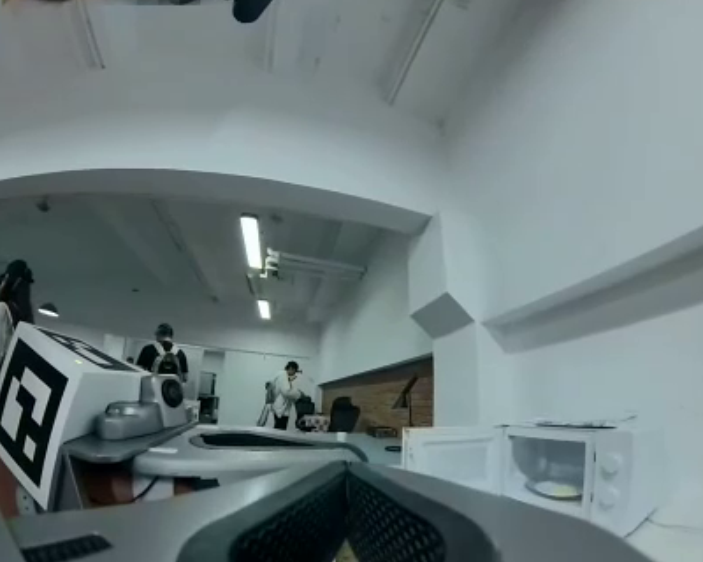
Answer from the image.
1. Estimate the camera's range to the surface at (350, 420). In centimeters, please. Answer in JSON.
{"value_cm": 288}
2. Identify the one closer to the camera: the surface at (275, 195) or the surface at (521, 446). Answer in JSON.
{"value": "surface at (521, 446)"}
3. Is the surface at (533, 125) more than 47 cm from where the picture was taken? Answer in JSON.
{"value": true}
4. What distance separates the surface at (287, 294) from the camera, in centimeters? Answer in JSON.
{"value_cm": 539}
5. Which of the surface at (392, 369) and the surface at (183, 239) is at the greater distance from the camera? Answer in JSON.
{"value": "surface at (183, 239)"}
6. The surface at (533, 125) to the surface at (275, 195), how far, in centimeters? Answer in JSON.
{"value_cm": 138}
